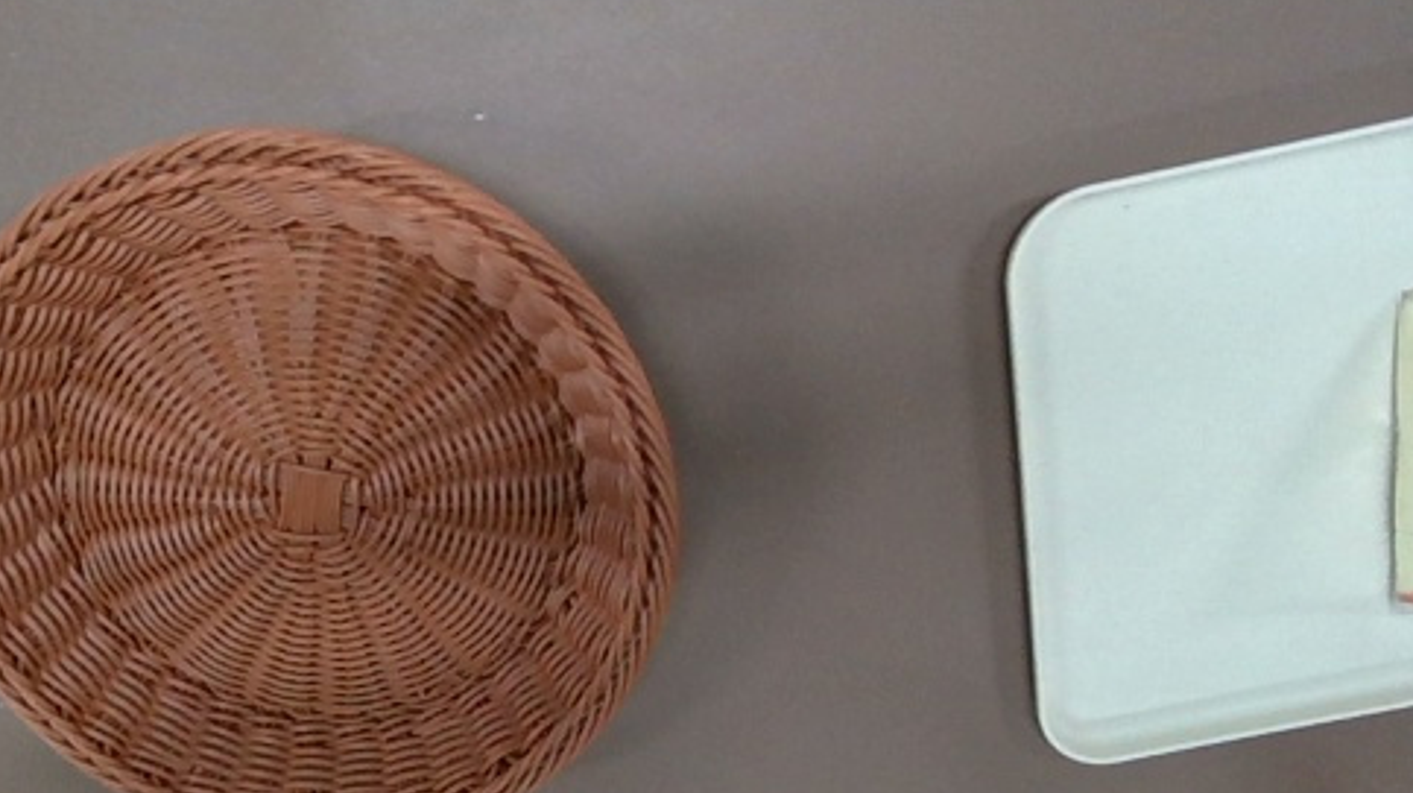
> If you cut the picture in two and binned the half without the reddish-brown wicker basket near (294, 463), which half, right or left, did you bin?
(1) right
(2) left
1
> Rotate the picture 90 degrees anticlockwise: which edge, bottom or top, is the tray near (1203, 308) now closer to?
(1) top
(2) bottom
1
> Suppose the image is mirrored across its horizontal midline. Is the tray near (1203, 308) then left or right of centre?
(1) right
(2) left
1
